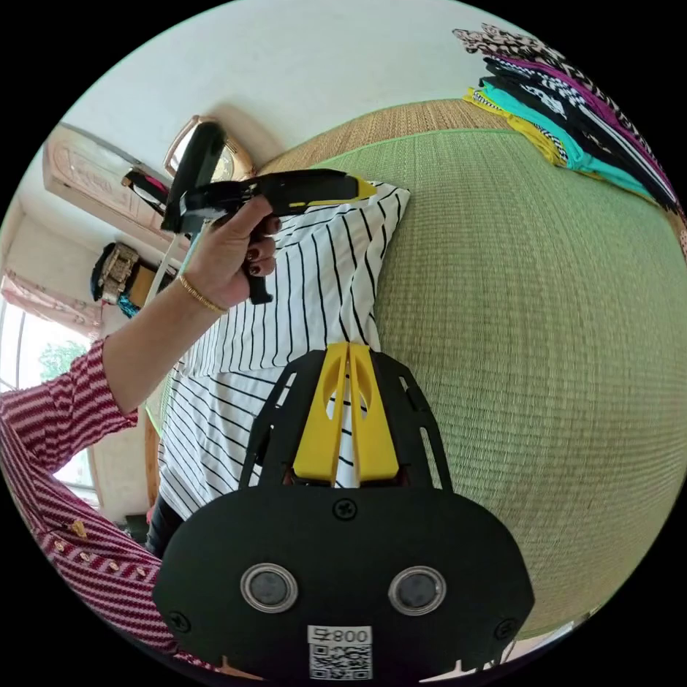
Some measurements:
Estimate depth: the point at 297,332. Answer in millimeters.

220 millimeters

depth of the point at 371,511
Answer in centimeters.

4.2 centimeters

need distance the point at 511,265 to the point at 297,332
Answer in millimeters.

219 millimeters

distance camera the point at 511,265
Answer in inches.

5.3 inches

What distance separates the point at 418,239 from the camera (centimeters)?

18.3 centimeters

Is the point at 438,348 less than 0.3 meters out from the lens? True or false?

true

